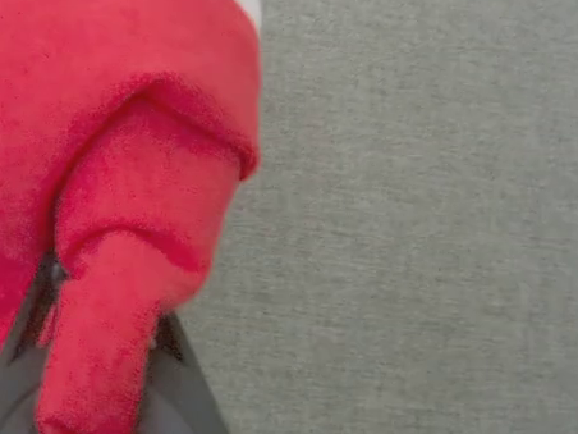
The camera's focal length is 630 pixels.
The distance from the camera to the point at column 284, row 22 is 0.21 meters.
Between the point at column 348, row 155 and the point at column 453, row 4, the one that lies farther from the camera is the point at column 453, row 4.
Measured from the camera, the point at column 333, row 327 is 0.19 meters away.
